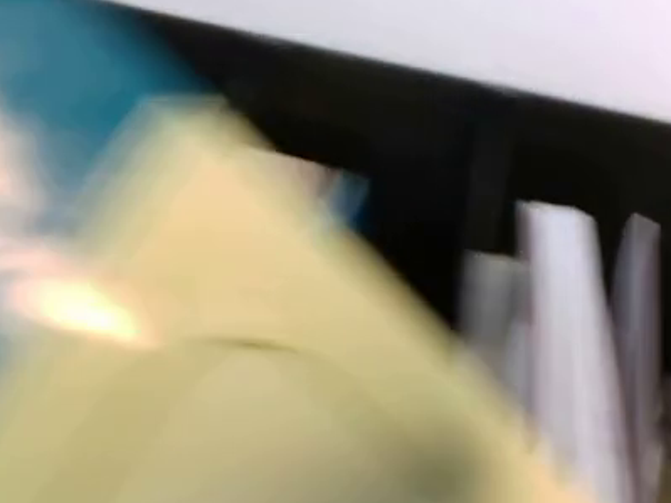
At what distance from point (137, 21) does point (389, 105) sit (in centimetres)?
10.2

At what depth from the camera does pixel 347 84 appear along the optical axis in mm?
364

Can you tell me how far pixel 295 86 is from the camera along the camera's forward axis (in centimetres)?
36.9

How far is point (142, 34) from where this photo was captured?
1.252 ft

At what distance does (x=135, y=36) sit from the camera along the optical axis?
382 millimetres

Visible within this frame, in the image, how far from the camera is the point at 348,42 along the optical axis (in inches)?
14.84

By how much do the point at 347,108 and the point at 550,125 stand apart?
72mm

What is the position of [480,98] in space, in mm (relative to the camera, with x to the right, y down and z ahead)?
(50, -53, 352)

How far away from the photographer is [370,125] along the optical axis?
1.193ft

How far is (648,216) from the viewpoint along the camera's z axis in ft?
1.148

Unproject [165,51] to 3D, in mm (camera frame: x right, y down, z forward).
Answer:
(-63, -75, 380)

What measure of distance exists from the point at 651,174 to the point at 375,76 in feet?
0.327

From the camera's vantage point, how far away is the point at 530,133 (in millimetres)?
350

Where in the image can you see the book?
(211, 475)
